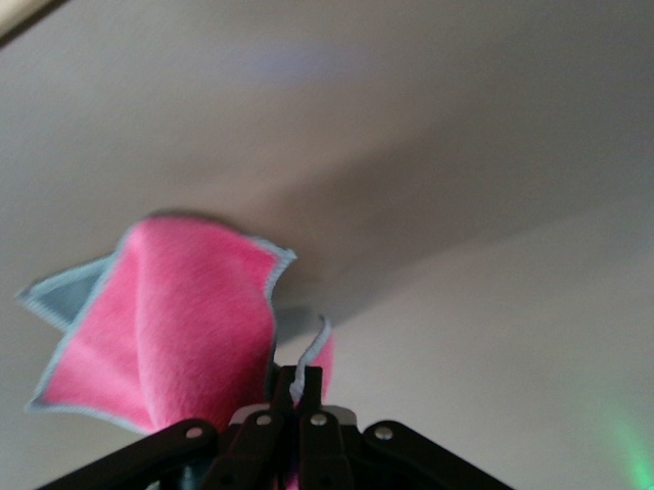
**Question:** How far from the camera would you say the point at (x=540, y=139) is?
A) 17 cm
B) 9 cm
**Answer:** A)

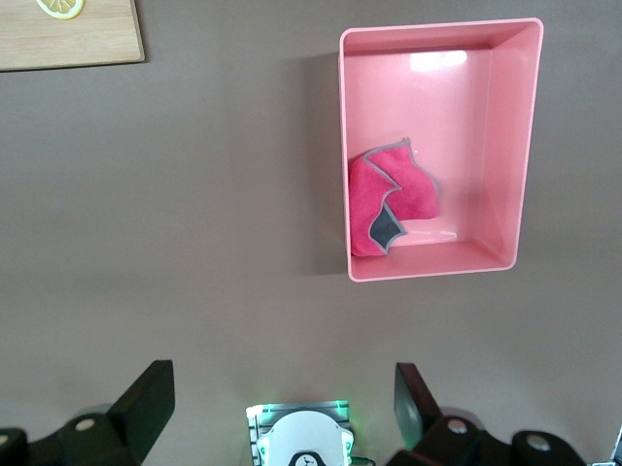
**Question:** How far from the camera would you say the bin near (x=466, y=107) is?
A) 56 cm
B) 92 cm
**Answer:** A)

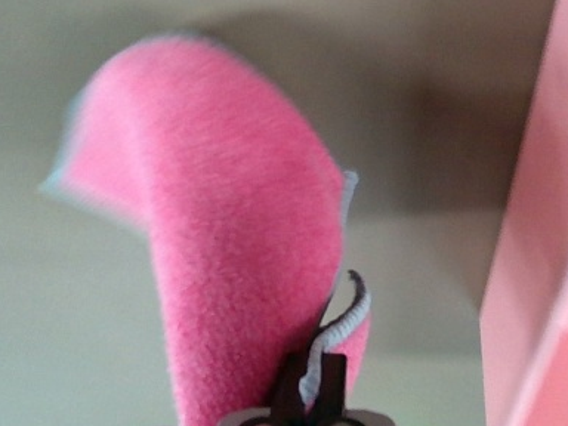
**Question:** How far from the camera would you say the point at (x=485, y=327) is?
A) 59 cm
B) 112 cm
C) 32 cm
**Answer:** C)

